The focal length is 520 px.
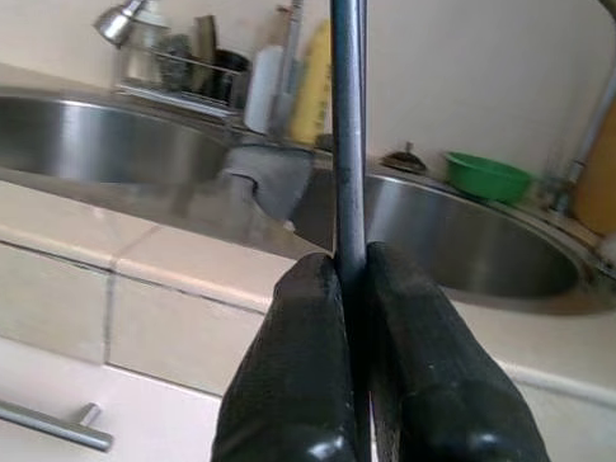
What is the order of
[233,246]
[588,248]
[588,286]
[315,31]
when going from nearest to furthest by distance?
[233,246]
[588,286]
[588,248]
[315,31]

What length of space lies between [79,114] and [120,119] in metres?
0.057

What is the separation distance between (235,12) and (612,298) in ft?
2.158

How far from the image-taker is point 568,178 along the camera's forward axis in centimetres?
74.7

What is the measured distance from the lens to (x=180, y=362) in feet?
1.095

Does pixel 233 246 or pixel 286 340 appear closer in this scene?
pixel 286 340

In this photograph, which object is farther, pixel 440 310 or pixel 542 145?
pixel 542 145

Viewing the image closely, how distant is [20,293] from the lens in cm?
33.3

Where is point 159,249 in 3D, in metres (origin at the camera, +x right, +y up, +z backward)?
(-0.099, -0.012, -0.343)

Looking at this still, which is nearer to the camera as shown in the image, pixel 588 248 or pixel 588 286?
pixel 588 286

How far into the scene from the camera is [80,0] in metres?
0.834

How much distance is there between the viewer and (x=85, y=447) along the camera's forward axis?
339 mm

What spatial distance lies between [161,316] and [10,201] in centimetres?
14.9

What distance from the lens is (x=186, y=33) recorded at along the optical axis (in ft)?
2.704

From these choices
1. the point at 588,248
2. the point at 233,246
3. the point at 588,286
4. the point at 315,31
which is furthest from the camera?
the point at 315,31

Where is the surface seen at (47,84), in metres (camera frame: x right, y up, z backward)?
(-0.407, 0.229, -0.800)

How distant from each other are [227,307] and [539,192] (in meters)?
0.640

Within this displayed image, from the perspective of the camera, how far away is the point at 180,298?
1.047ft

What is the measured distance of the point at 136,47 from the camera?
80.0 centimetres

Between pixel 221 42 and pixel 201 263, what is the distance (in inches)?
23.05

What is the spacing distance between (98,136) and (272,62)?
0.932 ft

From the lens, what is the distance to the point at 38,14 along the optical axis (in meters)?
0.849

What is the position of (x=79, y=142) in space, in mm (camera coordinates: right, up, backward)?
(-340, 131, -763)
